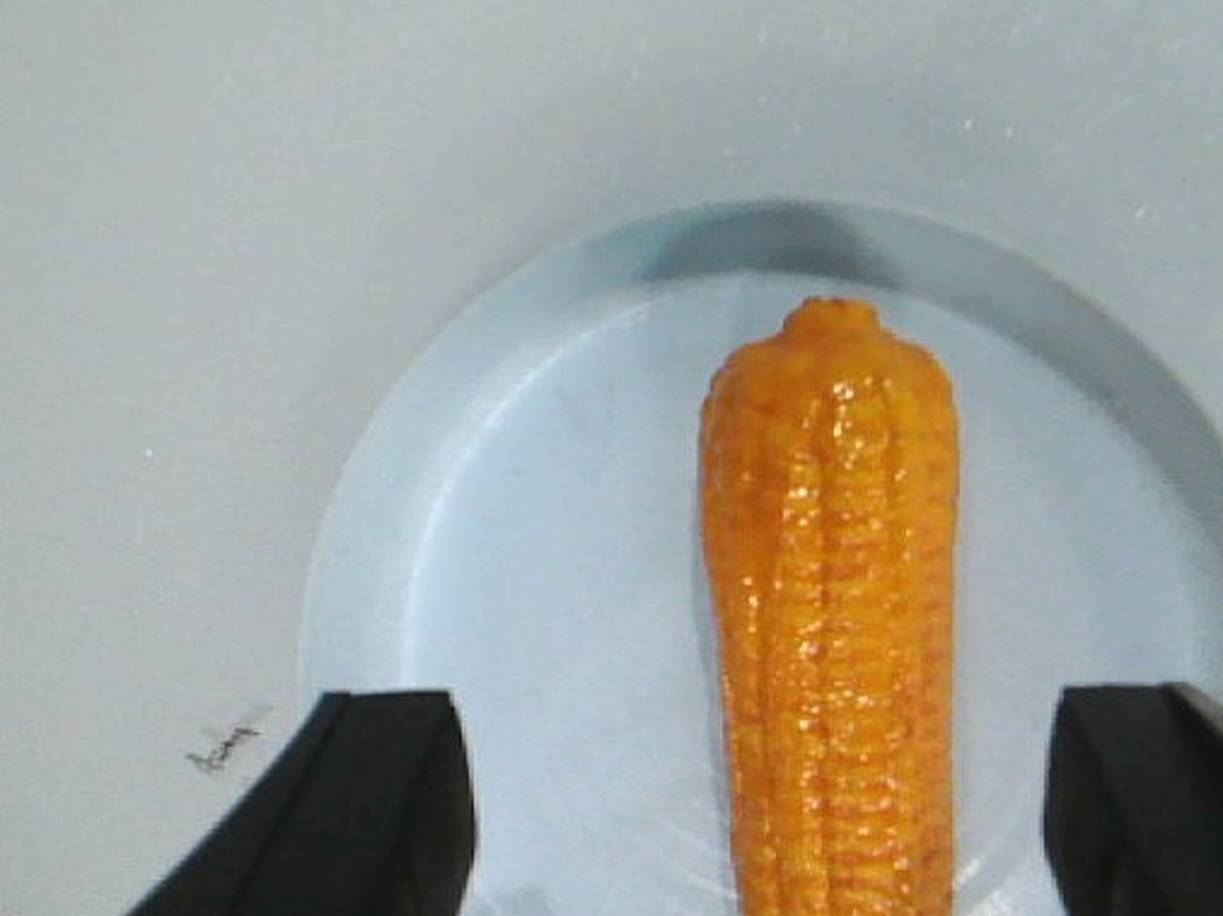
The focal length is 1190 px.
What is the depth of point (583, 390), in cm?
23.6
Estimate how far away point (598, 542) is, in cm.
23.9
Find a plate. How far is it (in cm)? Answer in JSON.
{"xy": [508, 559], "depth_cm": 24.2}
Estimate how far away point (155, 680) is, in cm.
26.0
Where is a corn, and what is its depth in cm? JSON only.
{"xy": [830, 421], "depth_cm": 18.6}
